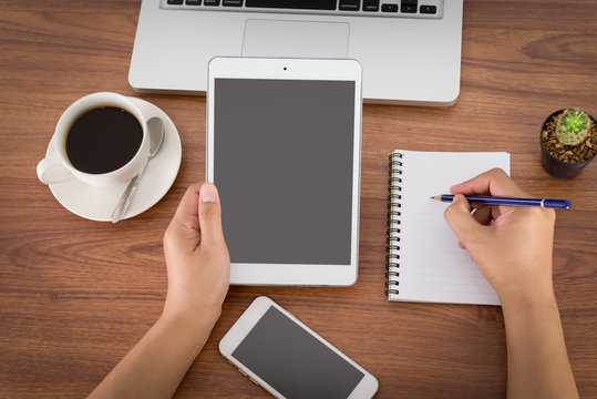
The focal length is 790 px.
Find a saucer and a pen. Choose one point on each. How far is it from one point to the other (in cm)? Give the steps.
Saucer: at (145, 186), depth ≈ 75.8 cm
Pen: at (510, 201), depth ≈ 69.8 cm
Gap across the image ≈ 33.2 cm
Depth gap = 75.8 − 69.8 = 6.0 cm
Total distance = √(gap across the image² + depth gap²) = √(33.2² + 6.0²) = 33.7 cm
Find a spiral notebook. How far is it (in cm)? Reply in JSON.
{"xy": [430, 231], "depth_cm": 74.5}
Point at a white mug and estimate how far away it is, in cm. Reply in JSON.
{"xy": [61, 160], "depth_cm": 70.5}
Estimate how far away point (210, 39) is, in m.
0.798
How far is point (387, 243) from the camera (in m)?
0.753
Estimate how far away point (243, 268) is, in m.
0.727
